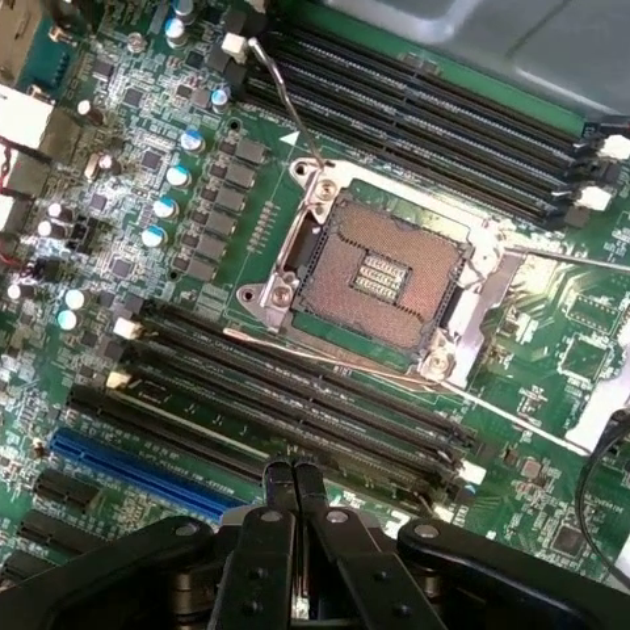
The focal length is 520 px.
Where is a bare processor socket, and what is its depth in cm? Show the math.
Location: (381, 274)
Edges: (317, 251), (446, 303)
Size in pixels = √((446 - 317)² + (303 - 251)²) = 139 px
Physical size ≈ 5.7 cm
Distance from the camera = focal length × physical size / size in pixels = 520 × 5.7 / 139 = 21.3 cm
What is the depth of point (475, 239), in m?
0.21
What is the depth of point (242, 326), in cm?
21.7
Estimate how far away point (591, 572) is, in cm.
22.0
